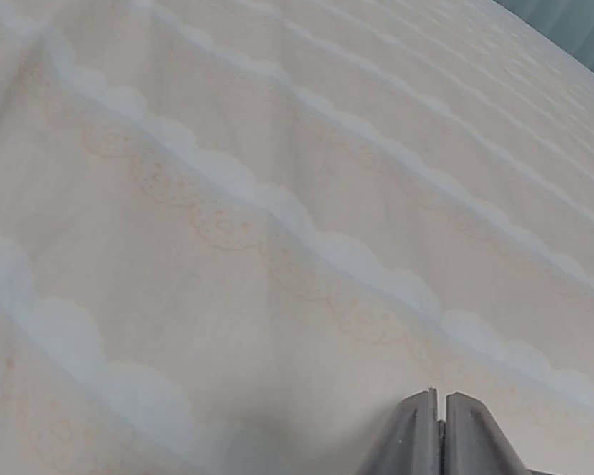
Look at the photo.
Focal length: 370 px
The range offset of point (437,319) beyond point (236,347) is 2 cm.
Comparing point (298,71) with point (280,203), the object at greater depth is point (298,71).
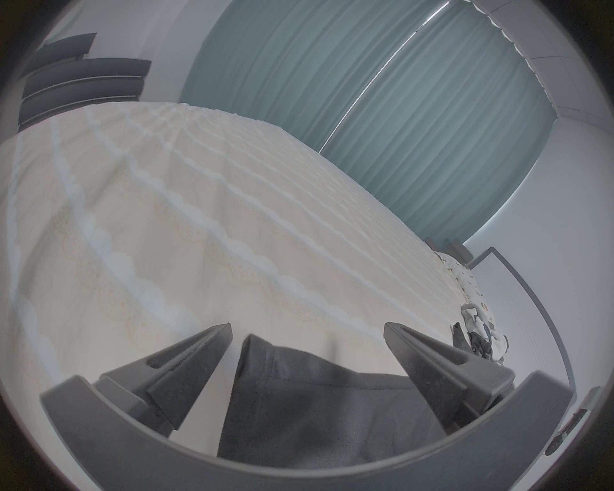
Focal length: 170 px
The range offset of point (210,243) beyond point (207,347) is 6 cm.
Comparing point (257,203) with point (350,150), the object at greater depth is point (350,150).
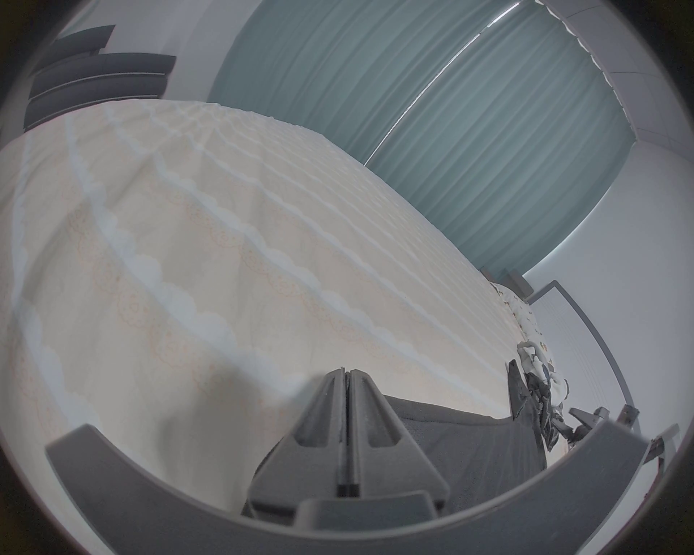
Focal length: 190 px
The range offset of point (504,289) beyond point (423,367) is 92 cm.
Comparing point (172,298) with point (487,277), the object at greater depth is point (487,277).
